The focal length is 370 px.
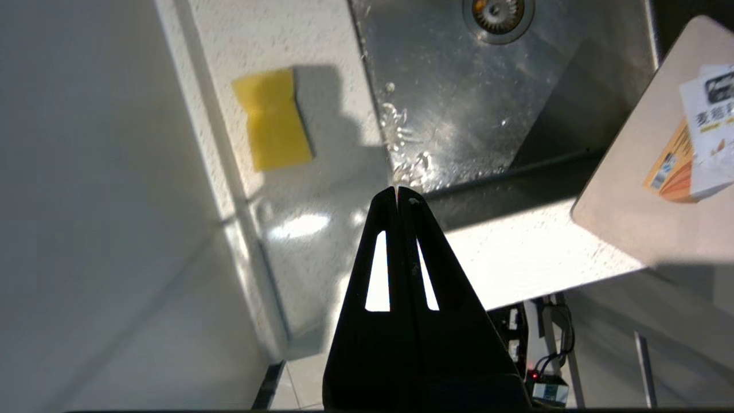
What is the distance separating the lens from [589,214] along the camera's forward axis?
40.0 cm

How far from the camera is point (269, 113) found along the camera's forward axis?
371 mm

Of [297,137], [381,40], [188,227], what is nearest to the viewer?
[188,227]

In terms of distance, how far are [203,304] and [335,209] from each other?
160 mm

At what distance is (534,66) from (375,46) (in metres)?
0.259

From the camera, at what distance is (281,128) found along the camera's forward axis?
37.4 cm

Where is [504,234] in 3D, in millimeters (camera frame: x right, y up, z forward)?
(148, -24, 402)

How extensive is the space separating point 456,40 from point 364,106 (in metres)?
0.294

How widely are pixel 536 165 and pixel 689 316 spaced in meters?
0.458

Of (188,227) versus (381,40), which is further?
(381,40)

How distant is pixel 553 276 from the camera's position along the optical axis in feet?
1.348

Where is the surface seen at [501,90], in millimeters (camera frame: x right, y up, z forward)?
(214, 197, 595)

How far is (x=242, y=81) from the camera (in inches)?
14.37

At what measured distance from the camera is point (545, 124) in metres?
0.603

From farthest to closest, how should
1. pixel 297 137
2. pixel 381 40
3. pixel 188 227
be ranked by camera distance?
1. pixel 381 40
2. pixel 297 137
3. pixel 188 227

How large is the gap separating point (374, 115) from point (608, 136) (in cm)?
45.0

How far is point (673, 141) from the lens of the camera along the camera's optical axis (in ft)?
1.295

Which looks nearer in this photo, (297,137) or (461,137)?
(297,137)

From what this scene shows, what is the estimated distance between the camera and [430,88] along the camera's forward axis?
23.02 inches

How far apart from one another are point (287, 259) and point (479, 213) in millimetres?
234

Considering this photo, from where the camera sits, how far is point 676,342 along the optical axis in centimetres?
76.3

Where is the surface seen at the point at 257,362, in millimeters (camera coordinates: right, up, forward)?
(-105, -142, 351)

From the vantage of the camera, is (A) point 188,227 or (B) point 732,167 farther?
(B) point 732,167
